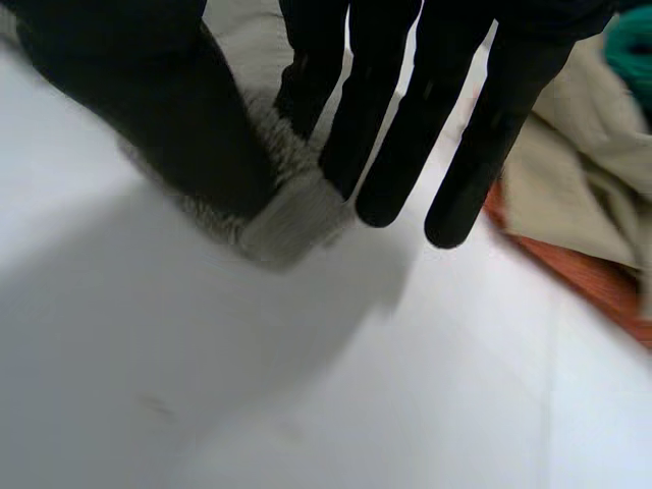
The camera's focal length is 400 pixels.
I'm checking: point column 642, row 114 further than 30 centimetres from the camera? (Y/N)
N
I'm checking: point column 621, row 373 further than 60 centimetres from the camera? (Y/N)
N
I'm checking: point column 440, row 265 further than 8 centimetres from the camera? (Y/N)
Y
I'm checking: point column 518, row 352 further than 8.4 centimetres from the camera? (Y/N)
Y
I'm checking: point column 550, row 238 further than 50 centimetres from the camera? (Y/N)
N
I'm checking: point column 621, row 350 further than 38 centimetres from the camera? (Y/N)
N
